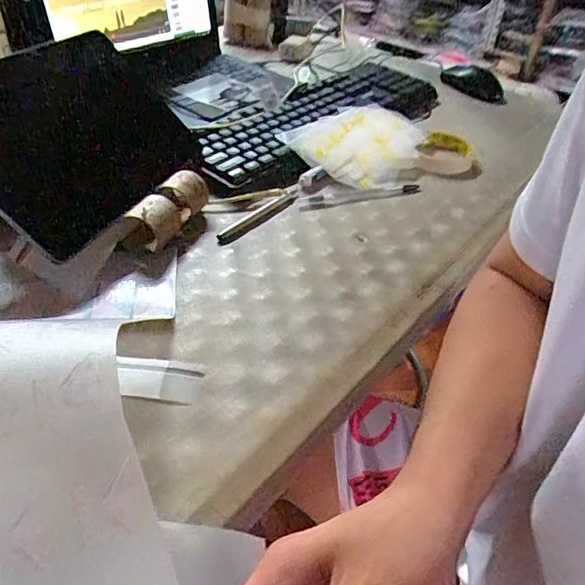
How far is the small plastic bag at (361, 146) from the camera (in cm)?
68.1
